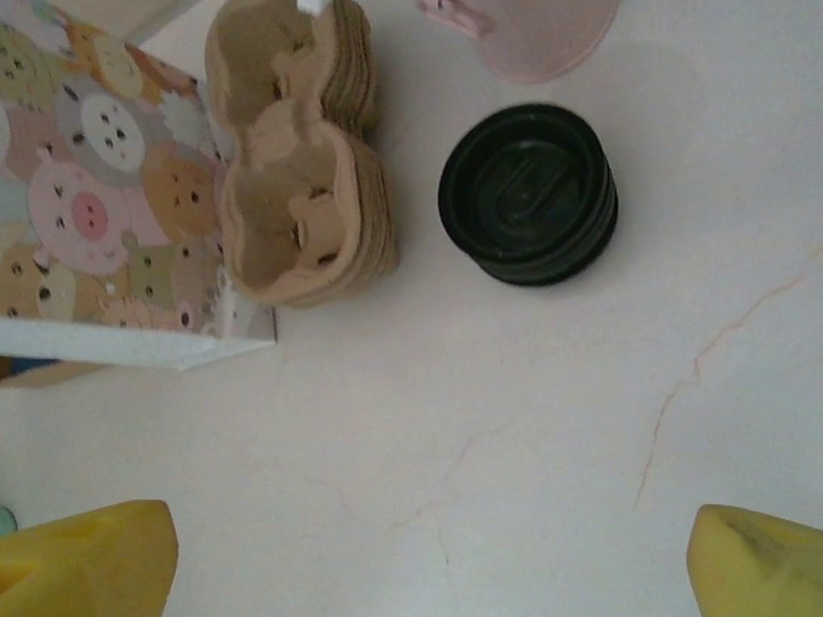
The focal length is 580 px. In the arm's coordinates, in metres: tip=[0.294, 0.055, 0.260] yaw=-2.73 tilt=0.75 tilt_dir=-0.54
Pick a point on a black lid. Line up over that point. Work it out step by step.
Black lid: at (526, 198)
Spot straight below the gripper: (648, 435)
Offset right in the image ≈ -0.052 m
Offset up in the image ≈ 0.128 m
Image right, in the arm's axes = (cos(yaw), sin(yaw)) = (cos(-2.73), sin(-2.73)) = (-0.916, -0.400)
Image up, in the arm's axes = (-sin(yaw), cos(yaw)) = (0.400, -0.916)
Move = offset right × image right + offset up × image up = -0.052 × (-0.916, -0.400) + 0.128 × (0.400, -0.916) = (0.099, -0.096) m
New position = tip + move = (0.294, 0.055) + (0.099, -0.096) = (0.393, -0.041) m
Distance to move = √(0.099² + (-0.096)²) = 0.138 m
Lined up before the move (within 0.02 m)? 0.138 ≥ 0.02, so no
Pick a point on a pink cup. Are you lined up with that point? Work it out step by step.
Pink cup: at (536, 24)
Spot straight below the gripper: (648, 435)
Offset right in the image ≈ -0.041 m
Offset up in the image ≈ 0.221 m
Image right, in the arm's axes = (cos(yaw), sin(yaw)) = (cos(-2.73), sin(-2.73)) = (-0.916, -0.400)
Image up, in the arm's axes = (-sin(yaw), cos(yaw)) = (0.400, -0.916)
Move = offset right × image right + offset up × image up = -0.041 × (-0.916, -0.400) + 0.221 × (0.400, -0.916) = (0.126, -0.186) m
New position = tip + move = (0.294, 0.055) + (0.126, -0.186) = (0.420, -0.131) m
Distance to move = √(0.126² + (-0.186)²) = 0.225 m
Lined up (within 0.02 m)? 0.225 ≥ 0.02, so no
